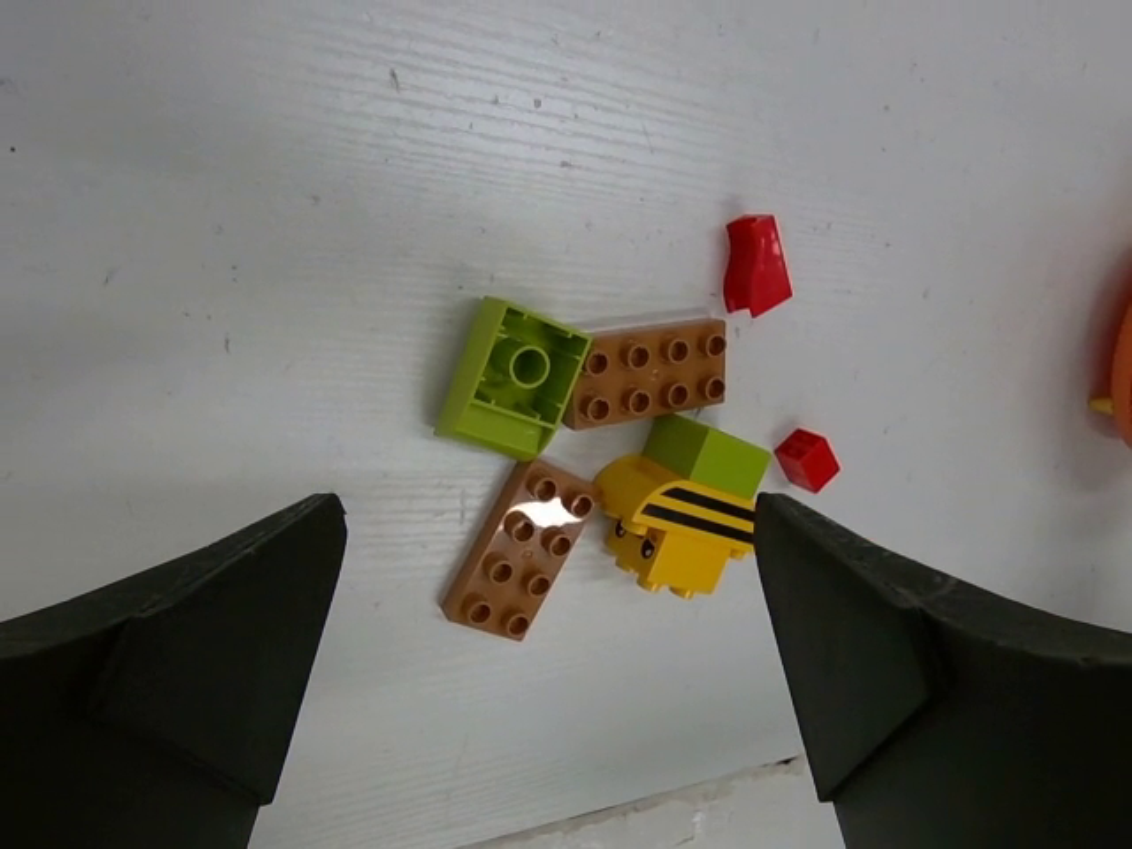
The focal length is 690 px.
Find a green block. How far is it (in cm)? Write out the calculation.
Location: (520, 363)
Edges: (489, 446), (539, 315)
Apparent size = √((539 - 489)² + (446 - 315)²) = 140 px
Actual size ≈ 4.3 cm
Depth = focal length × actual size / apparent size = 690 × 4.3 / 140 = 21.2 cm
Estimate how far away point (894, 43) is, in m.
0.264
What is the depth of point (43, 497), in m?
0.183
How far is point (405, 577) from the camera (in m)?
0.235
